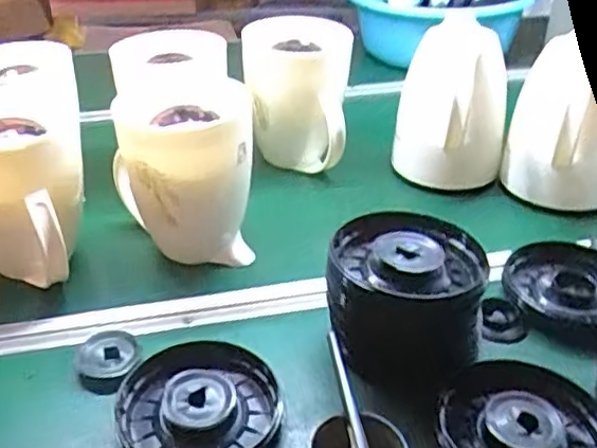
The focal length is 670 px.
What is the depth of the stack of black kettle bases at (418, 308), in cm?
63.0
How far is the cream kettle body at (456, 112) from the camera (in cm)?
89.5
